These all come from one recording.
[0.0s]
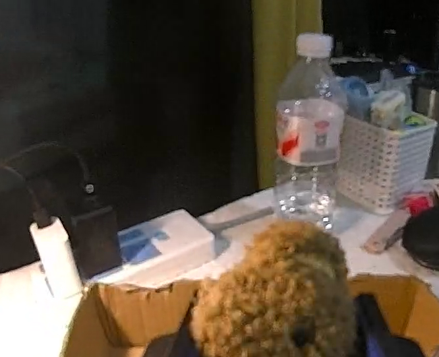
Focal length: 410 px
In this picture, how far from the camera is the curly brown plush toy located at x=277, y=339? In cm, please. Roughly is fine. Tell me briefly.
About 9 cm from the camera.
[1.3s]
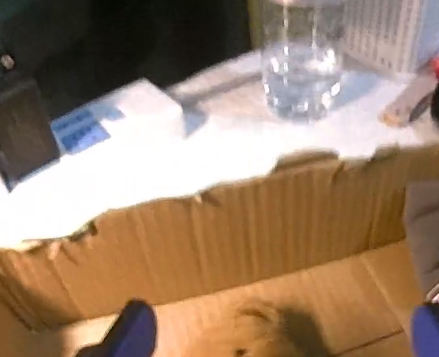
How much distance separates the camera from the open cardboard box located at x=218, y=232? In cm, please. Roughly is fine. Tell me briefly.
About 19 cm.
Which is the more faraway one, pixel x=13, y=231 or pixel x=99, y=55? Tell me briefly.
Pixel x=99, y=55 is the more distant one.
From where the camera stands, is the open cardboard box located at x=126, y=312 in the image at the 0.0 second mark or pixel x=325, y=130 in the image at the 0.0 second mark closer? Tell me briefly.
The open cardboard box located at x=126, y=312 in the image at the 0.0 second mark.
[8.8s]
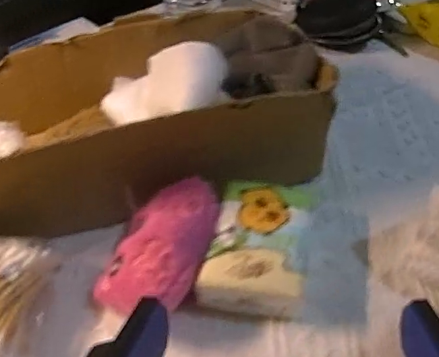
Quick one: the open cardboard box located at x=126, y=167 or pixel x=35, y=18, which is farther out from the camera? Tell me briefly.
Pixel x=35, y=18 is further away.
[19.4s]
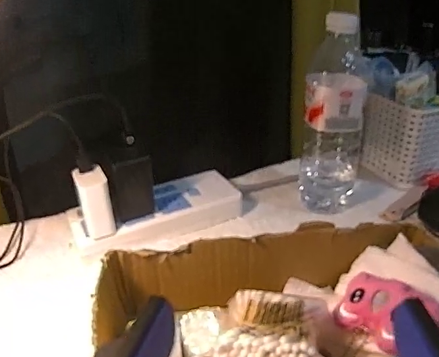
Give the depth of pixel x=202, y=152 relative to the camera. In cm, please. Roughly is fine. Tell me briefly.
Maybe 113 cm.
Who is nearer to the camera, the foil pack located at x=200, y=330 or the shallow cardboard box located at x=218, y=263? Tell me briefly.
The foil pack is the nearer one.
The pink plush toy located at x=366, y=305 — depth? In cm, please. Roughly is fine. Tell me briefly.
The pink plush toy located at x=366, y=305 sits about 24 cm away.
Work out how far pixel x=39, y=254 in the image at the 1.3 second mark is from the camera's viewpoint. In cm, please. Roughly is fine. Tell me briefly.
Looks like 17 cm.
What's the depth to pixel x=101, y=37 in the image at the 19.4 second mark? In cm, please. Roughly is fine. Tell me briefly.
80 cm.
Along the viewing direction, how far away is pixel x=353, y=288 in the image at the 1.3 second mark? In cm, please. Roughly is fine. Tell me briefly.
Roughly 21 cm.
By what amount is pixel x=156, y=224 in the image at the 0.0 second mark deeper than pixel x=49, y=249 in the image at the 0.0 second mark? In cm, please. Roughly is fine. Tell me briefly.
Around 13 cm deeper.
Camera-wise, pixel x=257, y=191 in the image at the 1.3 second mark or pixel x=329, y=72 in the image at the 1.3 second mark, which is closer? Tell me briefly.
pixel x=257, y=191 in the image at the 1.3 second mark
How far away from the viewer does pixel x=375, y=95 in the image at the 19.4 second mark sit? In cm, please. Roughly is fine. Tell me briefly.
The depth is 51 cm.
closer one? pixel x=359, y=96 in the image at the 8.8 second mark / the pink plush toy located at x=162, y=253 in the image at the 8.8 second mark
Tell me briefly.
the pink plush toy located at x=162, y=253 in the image at the 8.8 second mark
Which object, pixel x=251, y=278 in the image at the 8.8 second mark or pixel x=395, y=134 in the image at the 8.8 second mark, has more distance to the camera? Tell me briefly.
Pixel x=395, y=134 in the image at the 8.8 second mark.
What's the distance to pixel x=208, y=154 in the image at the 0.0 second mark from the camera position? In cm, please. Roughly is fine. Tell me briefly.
About 114 cm from the camera.
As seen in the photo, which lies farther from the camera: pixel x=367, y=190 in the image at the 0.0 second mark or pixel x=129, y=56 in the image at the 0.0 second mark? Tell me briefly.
Pixel x=129, y=56 in the image at the 0.0 second mark is farther.
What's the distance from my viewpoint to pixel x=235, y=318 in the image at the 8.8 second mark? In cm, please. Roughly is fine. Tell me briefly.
18 cm or so.
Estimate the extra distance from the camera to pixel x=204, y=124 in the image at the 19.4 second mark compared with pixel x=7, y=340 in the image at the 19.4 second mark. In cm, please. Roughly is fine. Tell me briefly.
Looks like 80 cm.
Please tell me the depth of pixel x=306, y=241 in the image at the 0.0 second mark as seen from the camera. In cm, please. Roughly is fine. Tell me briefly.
Roughly 11 cm from the viewpoint.
